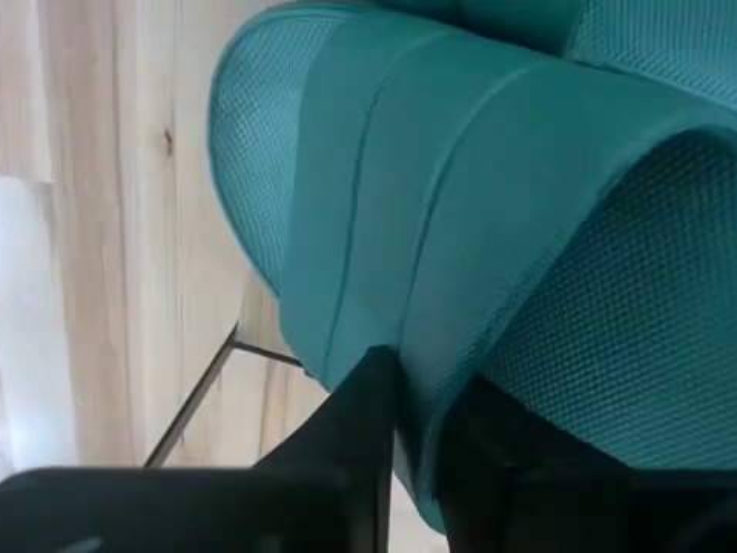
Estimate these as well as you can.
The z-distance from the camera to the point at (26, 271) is twenty-five centimetres.
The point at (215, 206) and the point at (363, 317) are fourteen centimetres apart.
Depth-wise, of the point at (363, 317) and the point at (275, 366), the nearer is the point at (363, 317).
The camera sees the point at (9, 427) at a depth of twenty-nine centimetres.
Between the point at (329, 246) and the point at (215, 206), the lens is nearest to the point at (329, 246).
